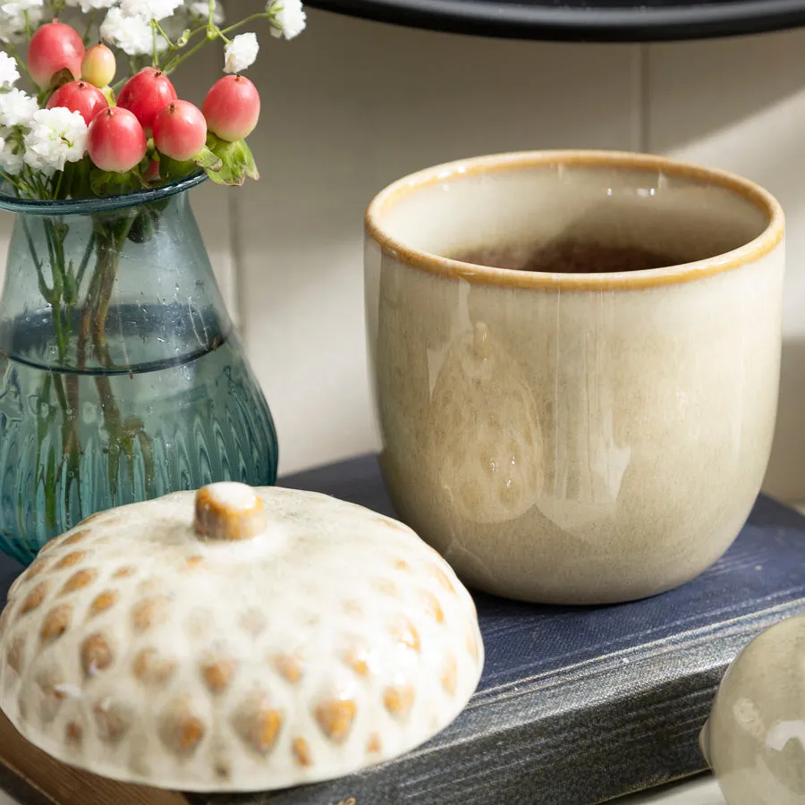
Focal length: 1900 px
> Looking at the picture, what's the actual width of the pink berry located at (232, 107) (cm)?
1.3 centimeters.
> Work out how long the interior of ceramic pot located at (574, 216) is. Use cm.
10.7 centimeters.
> closer to camera: the interior of ceramic pot located at (574, 216) or the knob on ceramic lid located at (229, 512)?
The knob on ceramic lid.
> How much jaw opening does the white flower located at (55, 139) require (cm)?
1.4 centimeters.
> How much jaw opening does the knob on ceramic lid located at (229, 512) require (cm)?
1.5 centimeters.
> How wide must the gripper open to fit around the beige ceramic pot located at (573, 366) (cm)?
9.8 centimeters.
